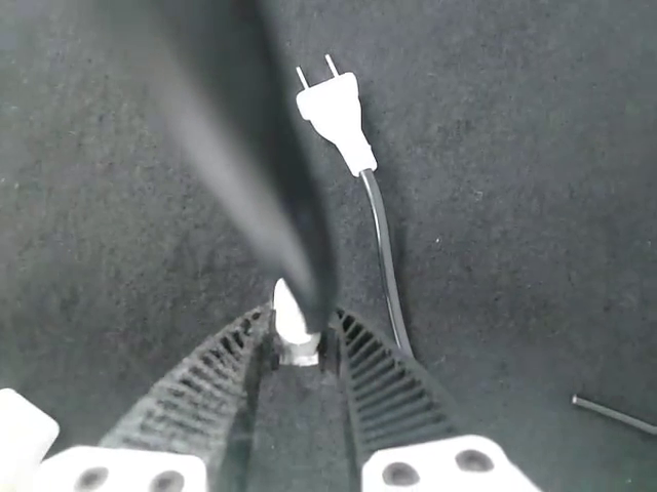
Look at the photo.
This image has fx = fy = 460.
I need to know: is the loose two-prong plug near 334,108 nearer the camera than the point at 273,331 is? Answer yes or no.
no
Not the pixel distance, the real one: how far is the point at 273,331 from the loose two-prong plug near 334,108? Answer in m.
Roughly 0.099 metres.
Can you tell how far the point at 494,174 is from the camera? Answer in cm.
About 17.6 centimetres from the camera.
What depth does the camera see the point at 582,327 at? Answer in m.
It's 0.169 metres away.
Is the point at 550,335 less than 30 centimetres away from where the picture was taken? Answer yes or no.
yes
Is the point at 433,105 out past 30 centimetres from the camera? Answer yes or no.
no
